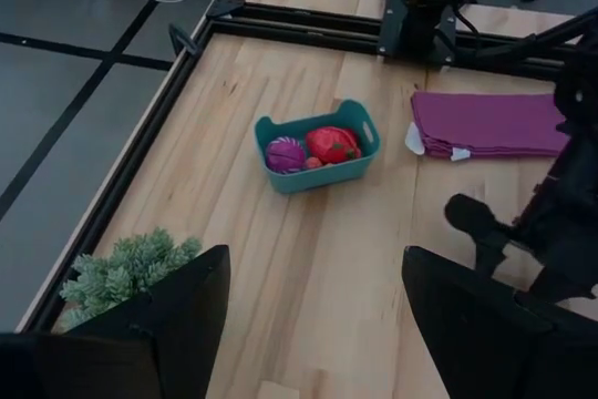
the larger red fruit located at (333, 145) offset left or right ... right 0.054 m
L/R of the purple striped ball located at (284, 153) w.r.t. gripper ... left
estimated depth of the larger red fruit located at (333, 145) ... 0.470 m
estimated depth of the purple striped ball located at (284, 153) ... 0.464 m
